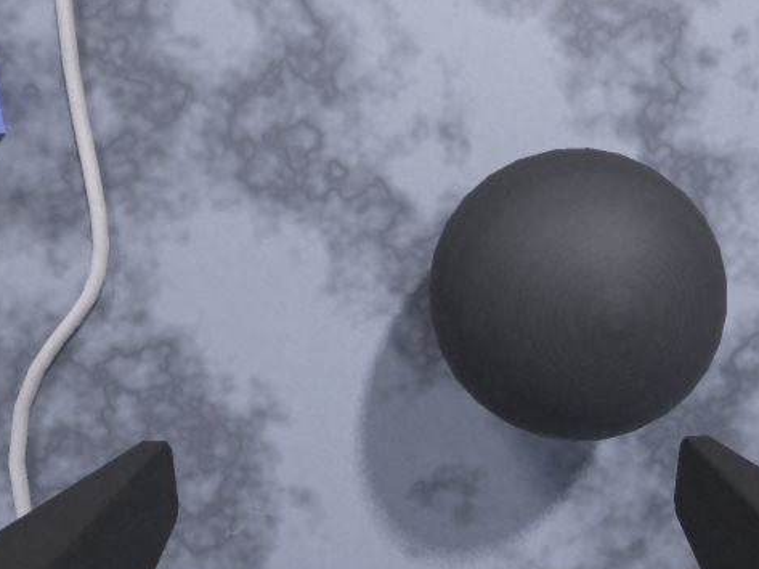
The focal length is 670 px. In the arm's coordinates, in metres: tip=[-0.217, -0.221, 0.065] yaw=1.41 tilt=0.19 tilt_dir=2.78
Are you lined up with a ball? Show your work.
Ball: at (578, 294)
Where the gripper would land: (417, 363)
Error right in the image ≈ 0.027 m
Error up in the image ≈ 0.031 m
Image right, in the arm's axes = (cos(yaw), sin(yaw)) = (cos(1.41), sin(1.41)) = (0.160, 0.987)
Image up, in the arm's axes = (-sin(yaw), cos(yaw)) = (-0.987, 0.160)
Move = error right × image right + error up × image up = 0.027 × (0.160, 0.987) + 0.031 × (-0.987, 0.160) = (-0.026, 0.032) m
Target = tip + move = (-0.217, -0.221) + (-0.026, 0.032) = (-0.243, -0.189) m
Distance to move = √((-0.026)² + 0.032²) = 0.041 m
Lined up (within 0.02 m)? 0.041 ≥ 0.02, so no
